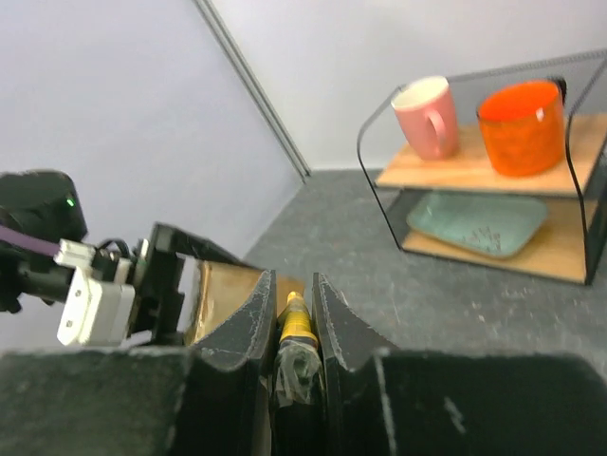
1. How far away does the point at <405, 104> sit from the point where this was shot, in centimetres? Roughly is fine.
55 cm
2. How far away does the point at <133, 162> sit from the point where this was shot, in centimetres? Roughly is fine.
83 cm
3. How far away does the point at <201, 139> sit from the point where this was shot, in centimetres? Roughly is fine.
94 cm
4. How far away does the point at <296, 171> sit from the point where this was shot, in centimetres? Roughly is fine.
117 cm
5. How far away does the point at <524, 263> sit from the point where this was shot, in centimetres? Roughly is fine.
55 cm
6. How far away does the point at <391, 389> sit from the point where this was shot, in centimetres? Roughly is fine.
4 cm
